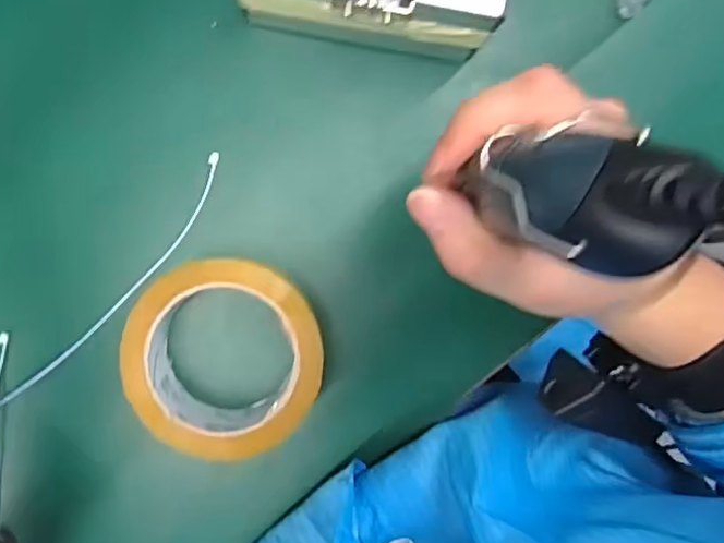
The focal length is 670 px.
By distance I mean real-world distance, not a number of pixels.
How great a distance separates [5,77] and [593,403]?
0.379m

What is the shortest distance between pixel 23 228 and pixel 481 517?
0.318m

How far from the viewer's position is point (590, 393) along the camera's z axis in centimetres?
33.3

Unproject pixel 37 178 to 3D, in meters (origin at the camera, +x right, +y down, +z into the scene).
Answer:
(-0.205, -0.059, 0.408)

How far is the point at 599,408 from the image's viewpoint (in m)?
0.339

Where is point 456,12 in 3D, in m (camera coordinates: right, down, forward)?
(0.043, -0.119, 0.319)

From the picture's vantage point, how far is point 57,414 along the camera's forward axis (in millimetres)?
415

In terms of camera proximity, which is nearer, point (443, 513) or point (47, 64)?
point (443, 513)

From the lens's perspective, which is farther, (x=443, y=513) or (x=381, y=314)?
(x=381, y=314)

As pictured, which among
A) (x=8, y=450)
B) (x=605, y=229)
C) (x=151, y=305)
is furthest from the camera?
(x=8, y=450)

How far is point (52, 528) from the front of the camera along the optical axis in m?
0.407

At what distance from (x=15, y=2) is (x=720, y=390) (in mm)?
433

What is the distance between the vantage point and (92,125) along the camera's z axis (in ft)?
1.369

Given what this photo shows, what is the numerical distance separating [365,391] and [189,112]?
0.716 ft

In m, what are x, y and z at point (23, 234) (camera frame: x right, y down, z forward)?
(-0.214, -0.023, 0.405)

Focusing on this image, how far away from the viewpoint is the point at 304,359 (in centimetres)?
34.5

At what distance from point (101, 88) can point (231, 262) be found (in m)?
0.165

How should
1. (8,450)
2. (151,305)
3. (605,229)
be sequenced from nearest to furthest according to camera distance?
(605,229)
(151,305)
(8,450)

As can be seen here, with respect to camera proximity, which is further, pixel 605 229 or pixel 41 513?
pixel 41 513

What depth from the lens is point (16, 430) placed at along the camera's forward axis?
0.404 metres

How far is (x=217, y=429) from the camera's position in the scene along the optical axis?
353 millimetres

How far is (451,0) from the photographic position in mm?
313

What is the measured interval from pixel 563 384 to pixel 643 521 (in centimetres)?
7.3
